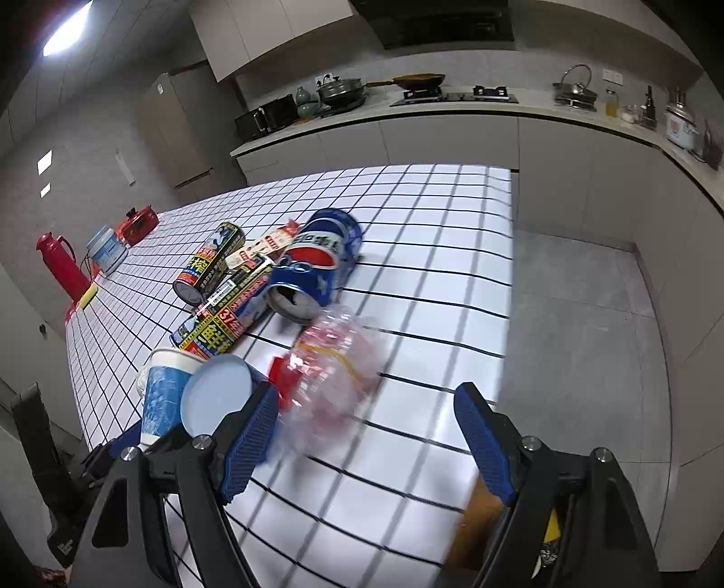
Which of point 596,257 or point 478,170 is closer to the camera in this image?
point 478,170

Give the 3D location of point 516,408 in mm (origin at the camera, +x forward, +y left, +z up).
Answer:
(920, -592, -376)

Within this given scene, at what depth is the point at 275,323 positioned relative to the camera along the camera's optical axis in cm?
27.2

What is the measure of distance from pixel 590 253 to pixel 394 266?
5.533 ft

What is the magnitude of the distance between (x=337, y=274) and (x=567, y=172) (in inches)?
61.69

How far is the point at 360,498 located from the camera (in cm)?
15.0

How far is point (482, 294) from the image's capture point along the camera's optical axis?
0.756ft

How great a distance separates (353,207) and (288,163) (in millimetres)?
1767

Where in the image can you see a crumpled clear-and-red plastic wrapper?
(335, 376)

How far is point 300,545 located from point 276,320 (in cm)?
21.1

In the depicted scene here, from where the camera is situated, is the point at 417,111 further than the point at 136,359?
Yes

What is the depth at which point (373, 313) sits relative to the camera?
248mm

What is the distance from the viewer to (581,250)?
1.290 metres

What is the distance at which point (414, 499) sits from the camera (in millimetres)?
143

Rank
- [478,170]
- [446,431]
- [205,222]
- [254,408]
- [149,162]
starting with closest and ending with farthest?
[254,408] → [446,431] → [478,170] → [205,222] → [149,162]

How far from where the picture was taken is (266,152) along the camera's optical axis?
5.761 feet

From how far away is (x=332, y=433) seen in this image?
0.185 m

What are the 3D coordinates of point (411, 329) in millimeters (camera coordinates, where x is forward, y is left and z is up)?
(227, -38, -14)
